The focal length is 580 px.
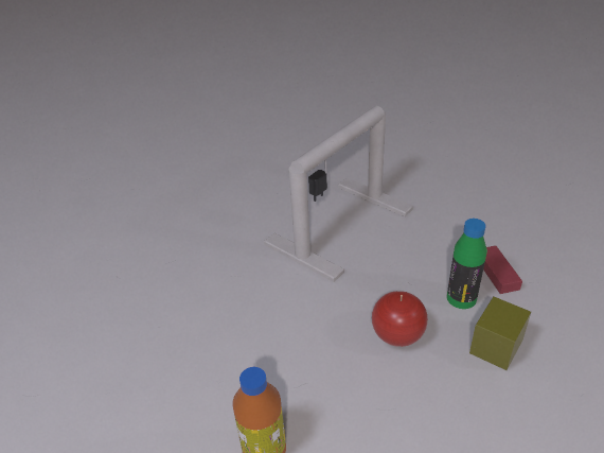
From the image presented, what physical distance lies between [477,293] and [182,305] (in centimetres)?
47.2

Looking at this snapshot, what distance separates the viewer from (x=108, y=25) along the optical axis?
6.460 feet

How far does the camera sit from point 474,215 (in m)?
1.10

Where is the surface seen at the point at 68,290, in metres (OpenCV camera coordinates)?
(-0.396, 0.108, 0.995)

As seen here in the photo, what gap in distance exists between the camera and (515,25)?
71.58 inches

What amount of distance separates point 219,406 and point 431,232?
499 mm

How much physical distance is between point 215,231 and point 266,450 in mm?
488

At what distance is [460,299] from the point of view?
0.91 m

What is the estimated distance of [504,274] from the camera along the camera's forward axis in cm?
94.4

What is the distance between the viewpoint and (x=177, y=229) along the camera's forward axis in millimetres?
1108

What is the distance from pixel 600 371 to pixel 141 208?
85.3 centimetres

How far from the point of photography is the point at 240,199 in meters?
1.17

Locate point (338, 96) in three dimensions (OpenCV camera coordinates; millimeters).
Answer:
(94, -336, 1504)

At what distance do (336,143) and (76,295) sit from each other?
0.50 m

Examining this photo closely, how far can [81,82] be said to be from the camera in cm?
163.5

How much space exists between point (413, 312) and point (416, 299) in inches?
1.04

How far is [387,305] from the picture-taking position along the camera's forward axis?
83.7 centimetres

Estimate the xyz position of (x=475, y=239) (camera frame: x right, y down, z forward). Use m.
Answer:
(0.251, 0.018, 0.842)
